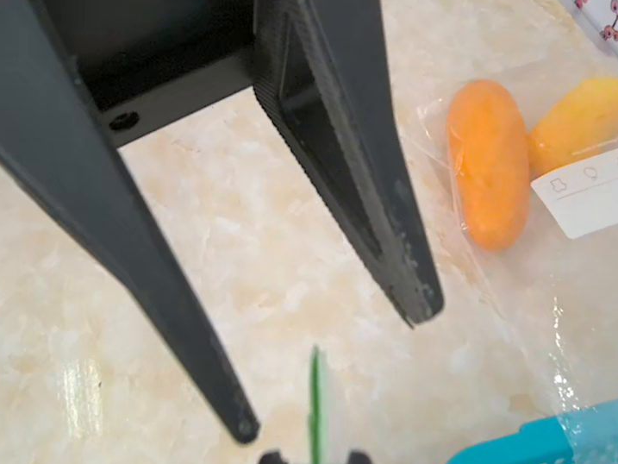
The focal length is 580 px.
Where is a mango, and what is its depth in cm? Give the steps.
Position in the image: (484, 119)
Edge pixels: (479, 80), (501, 250)
Span in the image = √((501 - 479)² + (250 - 80)²) = 171 px
Actual span ≈ 14.5 cm
Depth = focal length · actual span / span in the image = 580 · 14.5 / 171 = 49.2 cm
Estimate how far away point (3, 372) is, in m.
0.44
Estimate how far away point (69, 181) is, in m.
0.09
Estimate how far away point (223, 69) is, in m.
0.14
